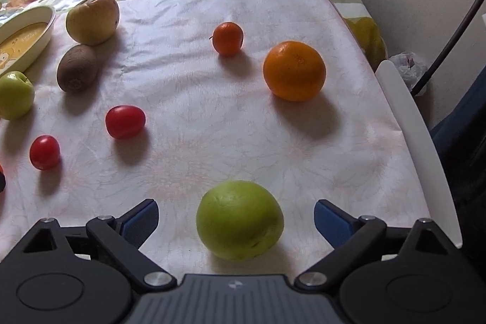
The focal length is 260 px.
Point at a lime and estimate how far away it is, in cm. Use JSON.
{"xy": [239, 219], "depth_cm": 14.4}
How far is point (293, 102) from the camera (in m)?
0.248
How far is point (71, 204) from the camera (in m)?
0.189
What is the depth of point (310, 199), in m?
0.195
